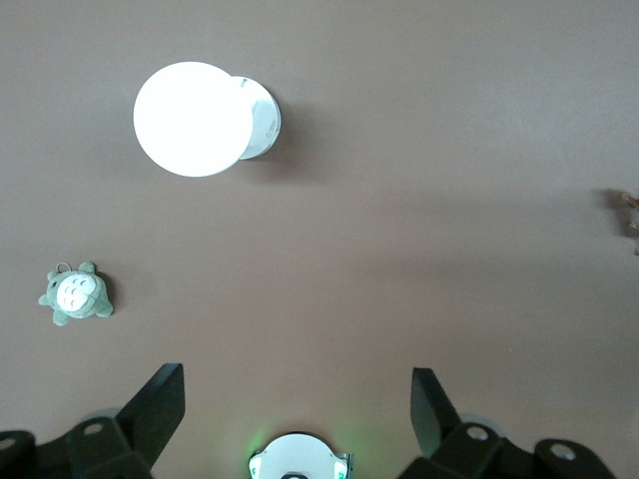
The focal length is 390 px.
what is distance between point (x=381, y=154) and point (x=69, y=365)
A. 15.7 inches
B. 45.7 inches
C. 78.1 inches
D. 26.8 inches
D
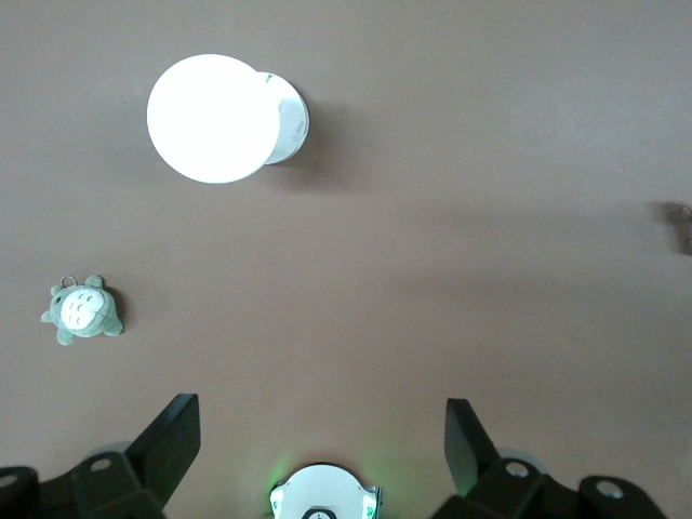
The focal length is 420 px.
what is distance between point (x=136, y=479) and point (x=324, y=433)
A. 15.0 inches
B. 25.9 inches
B
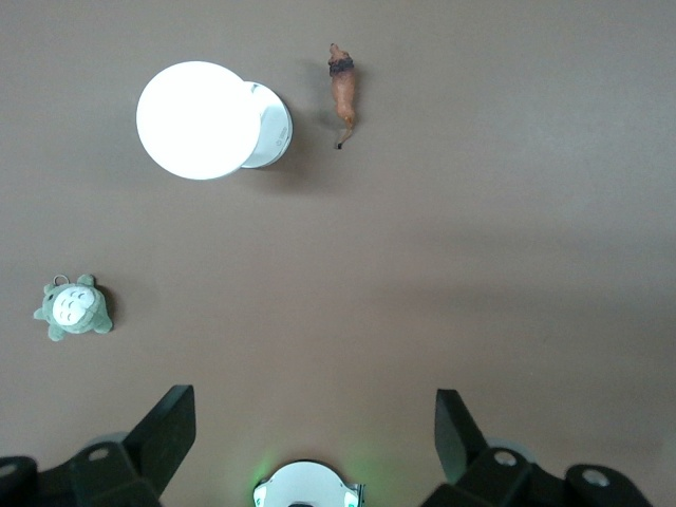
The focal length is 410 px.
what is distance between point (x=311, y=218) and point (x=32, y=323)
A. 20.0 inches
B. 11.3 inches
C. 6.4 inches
A
